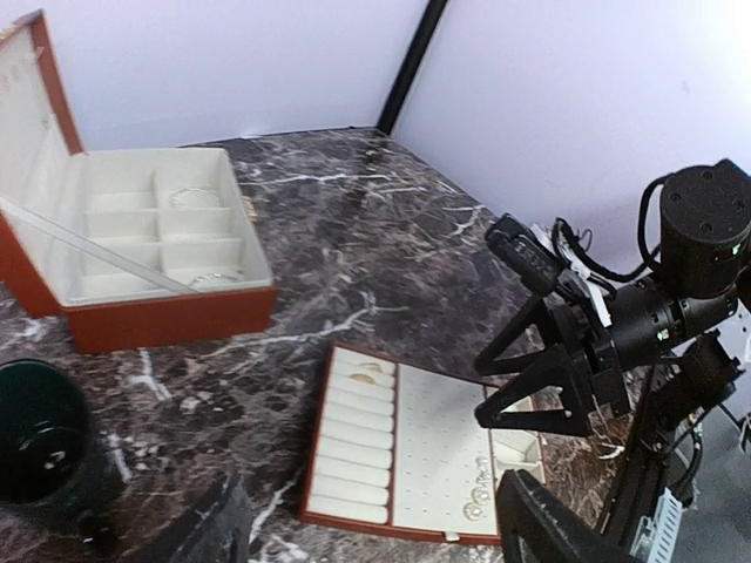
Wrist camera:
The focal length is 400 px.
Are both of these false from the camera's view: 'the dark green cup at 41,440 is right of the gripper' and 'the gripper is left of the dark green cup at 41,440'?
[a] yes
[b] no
[a]
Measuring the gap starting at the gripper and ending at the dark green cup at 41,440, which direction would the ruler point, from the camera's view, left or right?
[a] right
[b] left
[b]
